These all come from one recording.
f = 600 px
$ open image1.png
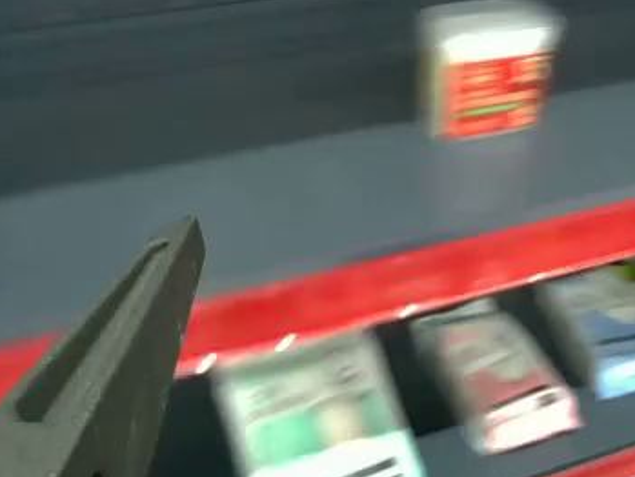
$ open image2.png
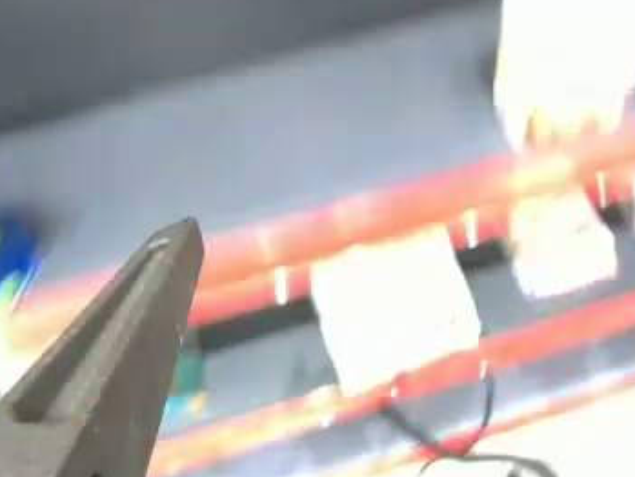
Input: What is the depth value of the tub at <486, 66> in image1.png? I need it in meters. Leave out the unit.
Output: 0.418
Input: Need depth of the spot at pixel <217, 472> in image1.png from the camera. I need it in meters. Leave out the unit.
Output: 0.727
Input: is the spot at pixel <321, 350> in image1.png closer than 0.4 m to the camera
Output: No.
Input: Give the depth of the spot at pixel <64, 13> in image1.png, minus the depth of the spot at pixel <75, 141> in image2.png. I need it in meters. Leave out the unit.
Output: 0.114
